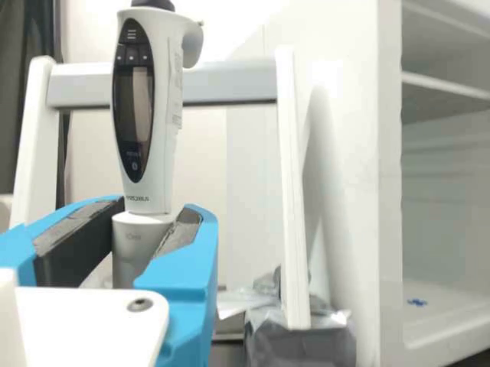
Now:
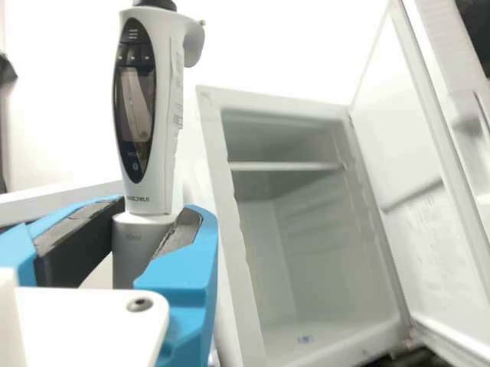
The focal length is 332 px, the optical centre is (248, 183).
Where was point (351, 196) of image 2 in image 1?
out of view
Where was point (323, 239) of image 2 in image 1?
[444, 189]
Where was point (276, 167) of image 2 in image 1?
[443, 86]
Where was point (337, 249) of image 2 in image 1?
[463, 205]
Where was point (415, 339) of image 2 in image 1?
out of view
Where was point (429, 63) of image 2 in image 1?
out of view
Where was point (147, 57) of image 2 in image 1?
moved
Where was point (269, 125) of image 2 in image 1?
[436, 26]
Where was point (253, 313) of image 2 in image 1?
[399, 274]
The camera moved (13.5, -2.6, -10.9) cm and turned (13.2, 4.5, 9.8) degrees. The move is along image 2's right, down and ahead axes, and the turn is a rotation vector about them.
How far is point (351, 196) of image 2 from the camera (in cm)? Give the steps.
Match in image 1: out of view, so can't triangulate
Estimated depth ≈ 61.1 cm
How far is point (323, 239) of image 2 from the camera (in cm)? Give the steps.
Match in image 1: (444, 189)
Lens distortion: small
Without the rotation = (444, 189) rotated by (-13.2, -4.5, -9.8) degrees = (418, 234)
Shift in x = 418 - 323 = 95 px
Pixels from centre = 418 - 248 = 170 px
Depth = (focal length × move right - pixels from centre × move ahead) / shift = (332 × 13.5 - 170 × (-10.9)) / 95 = (4482 - (-1853)) / 95 = 6335 / 95 = 66.7 cm
